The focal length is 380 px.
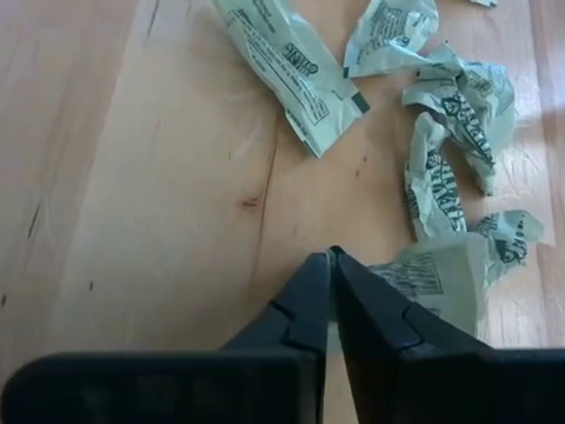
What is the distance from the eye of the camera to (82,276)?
8.8 cm

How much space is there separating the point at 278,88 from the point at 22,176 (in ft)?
0.222

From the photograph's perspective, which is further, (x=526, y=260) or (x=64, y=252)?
(x=526, y=260)

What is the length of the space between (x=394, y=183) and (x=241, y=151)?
0.054 m

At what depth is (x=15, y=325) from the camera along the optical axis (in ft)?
0.266

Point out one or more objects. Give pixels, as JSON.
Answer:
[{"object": "crumpled sachet", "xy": [406, 280]}]

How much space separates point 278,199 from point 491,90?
0.311 feet

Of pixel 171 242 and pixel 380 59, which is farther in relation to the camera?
pixel 380 59

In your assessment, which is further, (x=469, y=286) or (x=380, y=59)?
(x=380, y=59)

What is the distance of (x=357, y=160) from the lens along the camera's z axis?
12.5 centimetres

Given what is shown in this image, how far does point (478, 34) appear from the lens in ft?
0.554

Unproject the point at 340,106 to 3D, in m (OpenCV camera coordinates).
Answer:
(0.019, -0.034, 0.122)

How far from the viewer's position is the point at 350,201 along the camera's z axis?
12.0 centimetres

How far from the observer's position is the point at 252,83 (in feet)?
0.381

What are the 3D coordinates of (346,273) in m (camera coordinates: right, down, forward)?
(0.015, 0.015, 0.091)

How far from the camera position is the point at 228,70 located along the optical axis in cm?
11.4

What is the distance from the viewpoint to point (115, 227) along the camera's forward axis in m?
0.093

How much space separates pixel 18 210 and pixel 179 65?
55 millimetres
